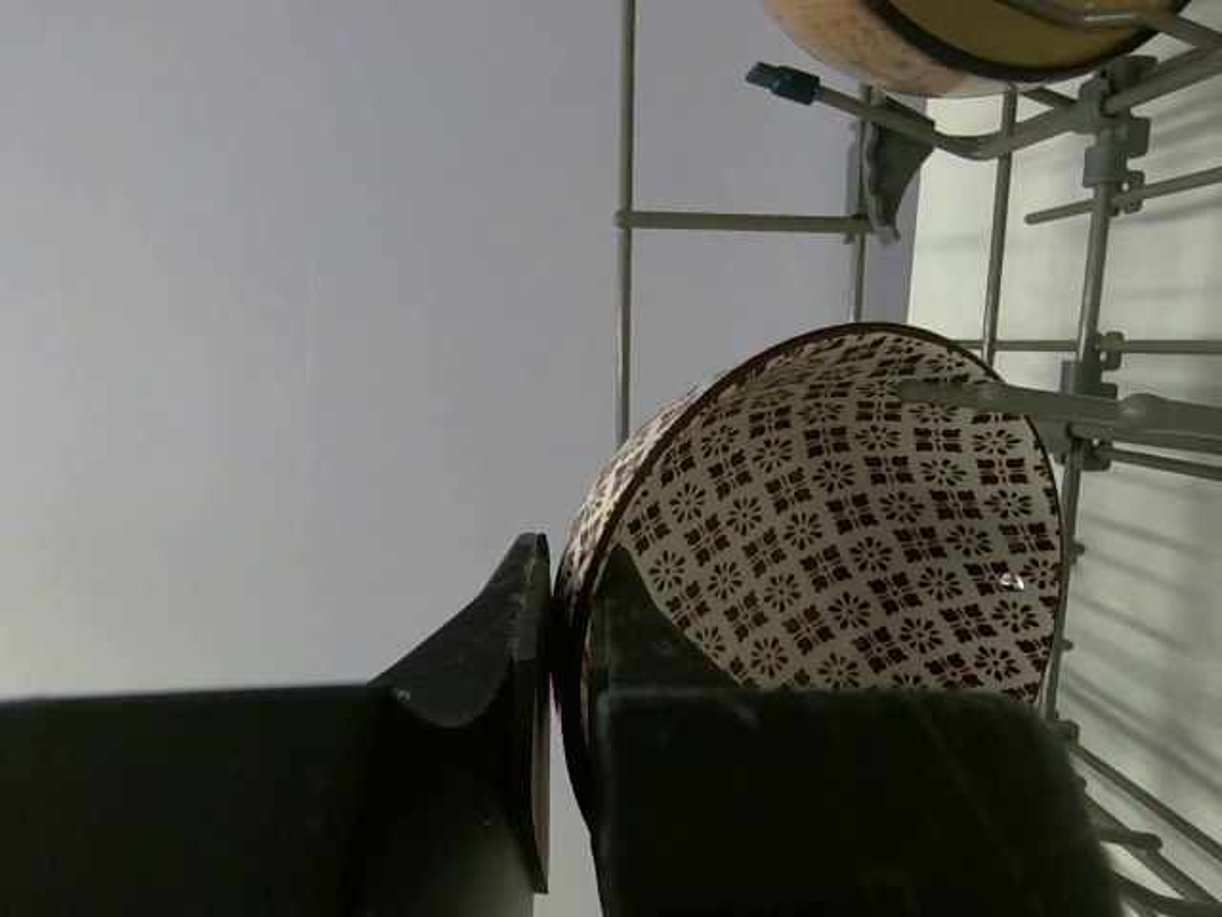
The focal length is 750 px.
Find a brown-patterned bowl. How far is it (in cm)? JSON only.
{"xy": [902, 46], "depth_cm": 14.8}
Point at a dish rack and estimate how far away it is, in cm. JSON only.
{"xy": [1100, 115], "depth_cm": 19.9}
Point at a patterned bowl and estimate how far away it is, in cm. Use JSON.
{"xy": [837, 535], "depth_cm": 18.3}
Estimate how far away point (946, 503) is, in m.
0.178
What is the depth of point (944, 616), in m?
0.182
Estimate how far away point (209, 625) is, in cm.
41.3
